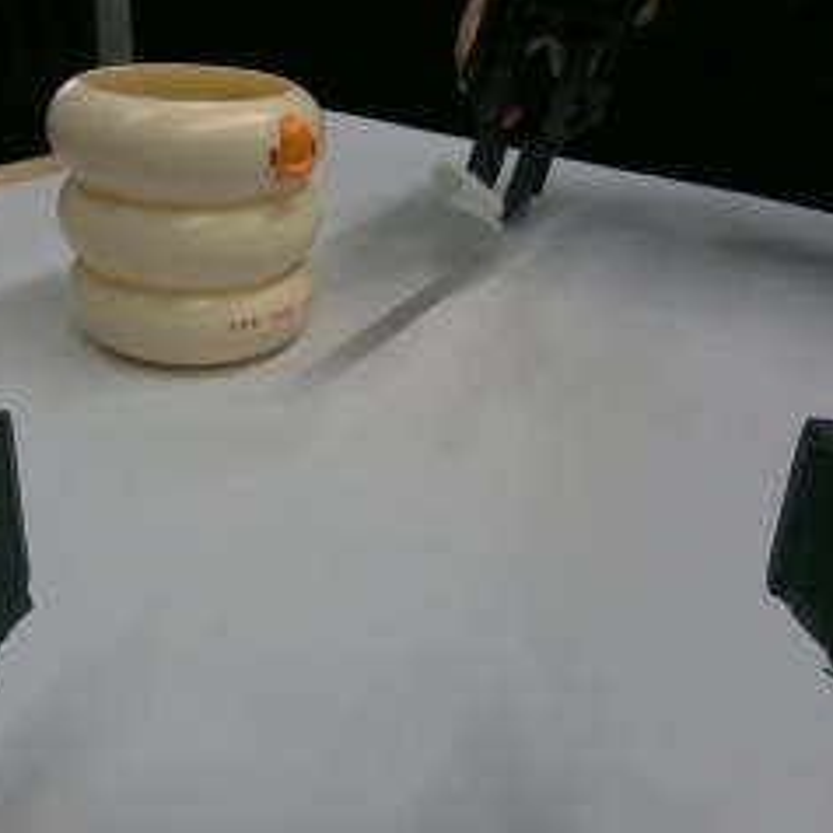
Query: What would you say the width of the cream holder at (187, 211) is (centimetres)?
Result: 9.8 centimetres wide.
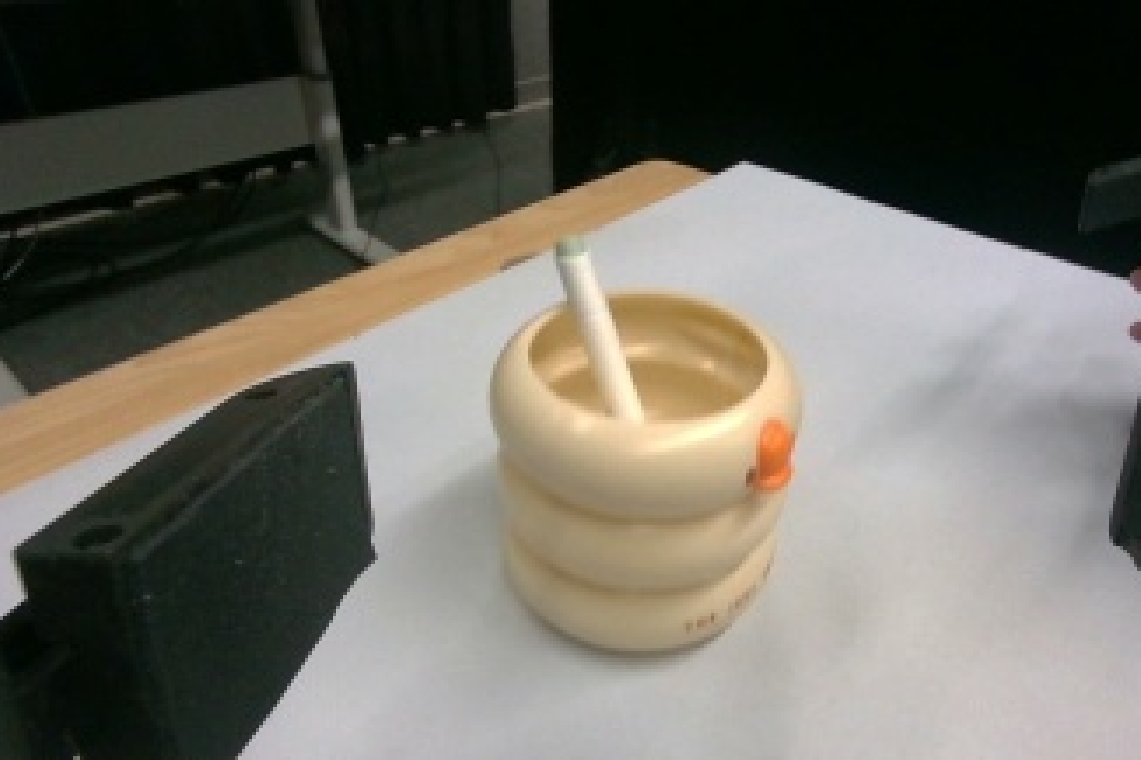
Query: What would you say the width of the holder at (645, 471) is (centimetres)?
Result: 10.6 centimetres wide.
